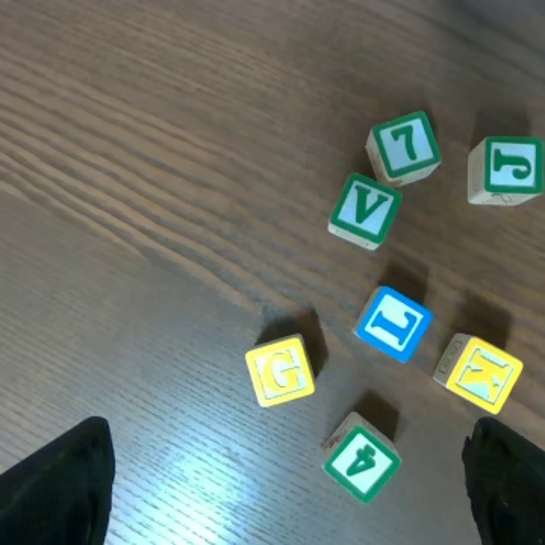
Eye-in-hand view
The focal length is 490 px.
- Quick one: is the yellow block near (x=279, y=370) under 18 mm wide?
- no
